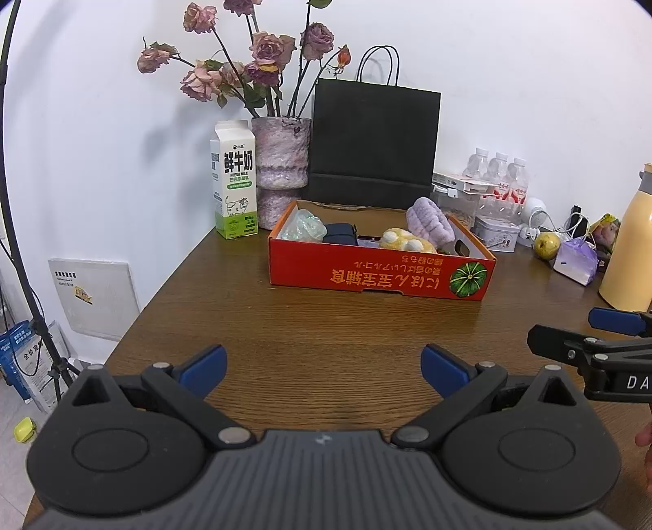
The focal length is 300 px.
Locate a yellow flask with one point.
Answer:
(628, 253)

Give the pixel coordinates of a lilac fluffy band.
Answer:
[430, 222]

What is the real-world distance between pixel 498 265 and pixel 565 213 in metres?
0.46

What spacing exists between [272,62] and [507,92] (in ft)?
1.95

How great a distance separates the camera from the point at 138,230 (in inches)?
29.57

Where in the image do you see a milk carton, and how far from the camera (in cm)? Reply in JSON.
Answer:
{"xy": [234, 182], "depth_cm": 54.1}

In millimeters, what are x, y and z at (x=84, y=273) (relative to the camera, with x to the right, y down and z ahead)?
(-818, 6, 798)

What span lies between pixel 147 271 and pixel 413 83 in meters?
0.89

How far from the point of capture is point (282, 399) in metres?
0.25

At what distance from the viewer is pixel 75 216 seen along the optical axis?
72.1cm

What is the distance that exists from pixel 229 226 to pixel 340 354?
37.6 centimetres

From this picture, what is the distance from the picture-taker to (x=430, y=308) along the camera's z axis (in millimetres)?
401

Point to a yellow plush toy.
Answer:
[401,241]

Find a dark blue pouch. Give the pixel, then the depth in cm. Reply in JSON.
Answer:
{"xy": [340, 235], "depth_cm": 49.1}

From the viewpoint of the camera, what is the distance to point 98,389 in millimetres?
73

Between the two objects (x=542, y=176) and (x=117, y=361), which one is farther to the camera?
(x=542, y=176)

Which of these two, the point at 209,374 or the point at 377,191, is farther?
the point at 377,191

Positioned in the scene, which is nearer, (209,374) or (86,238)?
(209,374)

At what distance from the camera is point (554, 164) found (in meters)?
0.65

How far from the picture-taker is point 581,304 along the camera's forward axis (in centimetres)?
42.5

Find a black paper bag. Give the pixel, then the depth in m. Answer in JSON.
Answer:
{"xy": [373, 141], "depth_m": 0.560}

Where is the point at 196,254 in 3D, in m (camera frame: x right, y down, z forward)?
(-0.231, -0.032, 0.516)

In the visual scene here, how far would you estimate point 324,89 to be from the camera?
1.701 ft
